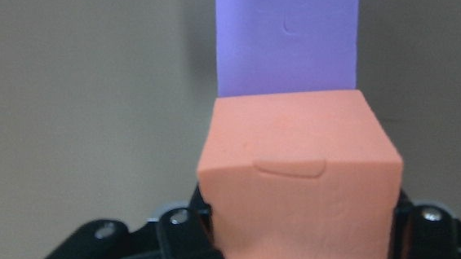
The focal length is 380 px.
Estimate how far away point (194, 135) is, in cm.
23.1
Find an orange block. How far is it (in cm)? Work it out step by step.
Location: (299, 169)
Opposite edges: (200, 186), (399, 186)
Apparent size = 399 - 200 = 199 px
Actual size ≈ 6.1 cm
Distance = focal length × actual size / apparent size = 380 × 6.1 / 199 = 11.6 cm
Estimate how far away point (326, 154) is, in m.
0.120
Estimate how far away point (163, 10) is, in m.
0.219
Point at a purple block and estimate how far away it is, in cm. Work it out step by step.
Location: (288, 17)
Opposite edges: (217, 31), (356, 28)
Apparent size = √((356 - 217)² + (31 - 28)²) = 139 px
Actual size ≈ 5.8 cm
Distance = focal length × actual size / apparent size = 380 × 5.8 / 139 = 15.9 cm
